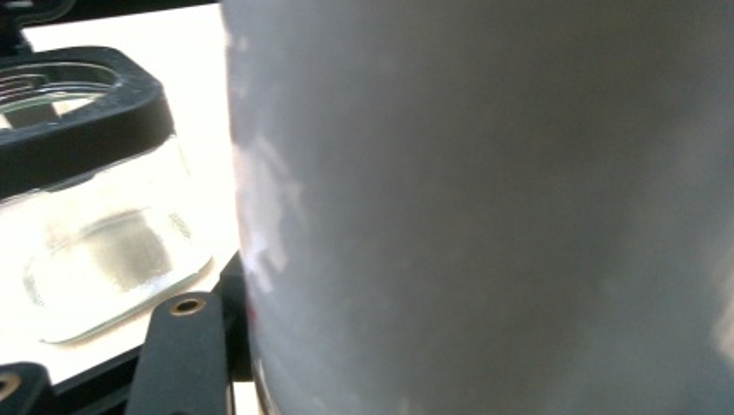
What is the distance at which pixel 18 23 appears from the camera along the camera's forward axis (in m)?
0.145

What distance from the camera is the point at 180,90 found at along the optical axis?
0.315m

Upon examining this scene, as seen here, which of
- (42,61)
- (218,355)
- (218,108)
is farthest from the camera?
(218,108)

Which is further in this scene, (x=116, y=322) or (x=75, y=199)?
(x=75, y=199)

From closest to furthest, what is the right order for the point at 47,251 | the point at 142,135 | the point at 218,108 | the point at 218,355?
the point at 218,355, the point at 142,135, the point at 47,251, the point at 218,108

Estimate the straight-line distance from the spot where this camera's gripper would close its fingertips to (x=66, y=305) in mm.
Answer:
146

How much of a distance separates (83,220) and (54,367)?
0.280 ft

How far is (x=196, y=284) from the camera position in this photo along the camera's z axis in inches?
6.59

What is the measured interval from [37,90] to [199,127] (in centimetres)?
13.4

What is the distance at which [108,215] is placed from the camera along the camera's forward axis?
0.654 feet

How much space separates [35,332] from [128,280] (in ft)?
0.116

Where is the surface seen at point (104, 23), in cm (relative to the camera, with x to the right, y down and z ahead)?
(-30.4, -21.4, 43.4)

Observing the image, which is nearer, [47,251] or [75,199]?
[47,251]

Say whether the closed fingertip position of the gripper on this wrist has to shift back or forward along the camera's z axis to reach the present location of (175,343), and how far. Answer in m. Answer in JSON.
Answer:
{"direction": "back", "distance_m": 0.052}

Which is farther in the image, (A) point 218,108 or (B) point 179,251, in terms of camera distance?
(A) point 218,108

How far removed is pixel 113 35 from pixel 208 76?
166 millimetres

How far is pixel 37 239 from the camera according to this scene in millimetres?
186

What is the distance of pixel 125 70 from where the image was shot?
0.133 meters

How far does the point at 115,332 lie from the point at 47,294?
0.135ft

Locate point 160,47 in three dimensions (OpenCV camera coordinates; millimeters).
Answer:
(-214, -166, 388)

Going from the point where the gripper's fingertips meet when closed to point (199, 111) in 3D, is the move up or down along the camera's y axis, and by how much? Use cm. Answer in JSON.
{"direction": "up", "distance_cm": 8.1}

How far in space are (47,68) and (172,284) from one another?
0.096 m

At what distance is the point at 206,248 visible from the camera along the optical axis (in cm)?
18.3

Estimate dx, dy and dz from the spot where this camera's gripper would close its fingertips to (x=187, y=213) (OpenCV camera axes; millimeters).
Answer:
(-105, -3, 90)

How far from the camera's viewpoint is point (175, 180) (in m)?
0.225

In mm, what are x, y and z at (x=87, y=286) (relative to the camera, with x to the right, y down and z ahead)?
(-123, 35, 164)

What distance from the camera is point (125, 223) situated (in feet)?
0.639
